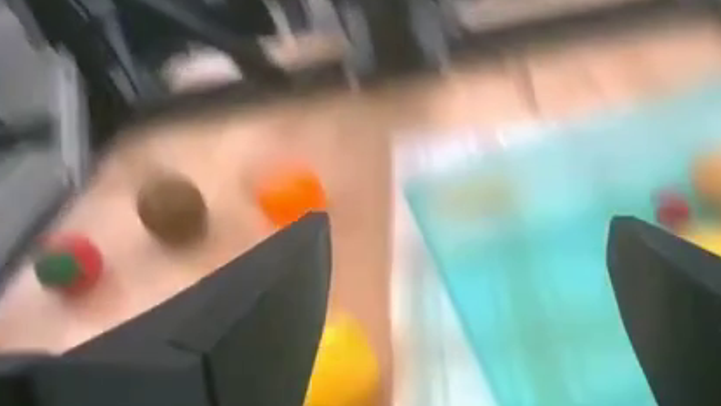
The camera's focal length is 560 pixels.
gripper move to the yellow lemon @ column 347, row 370 (L/R, U/D, F/B) = left by 50 millimeters, then down by 155 millimeters, then forward by 140 millimeters
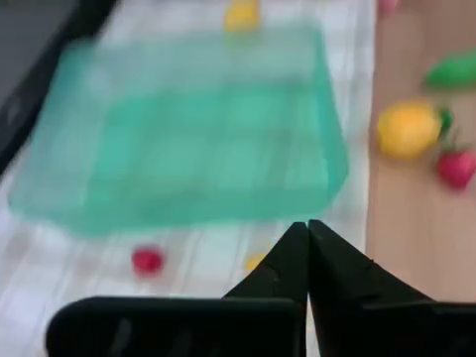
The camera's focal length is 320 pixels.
gripper move to the red berry @ column 147, row 257 (L/R, U/D, F/B) = left by 111 millimeters, then down by 92 millimeters, then forward by 127 millimeters
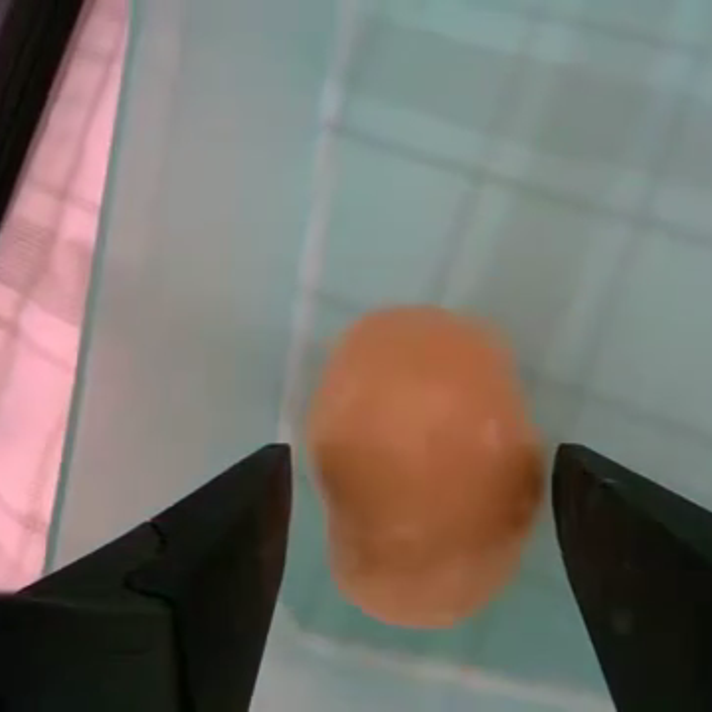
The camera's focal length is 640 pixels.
gripper move to the tan potato (L/R, U/D, F/B) = left by 2 millimeters, then up by 12 millimeters, then back by 13 millimeters
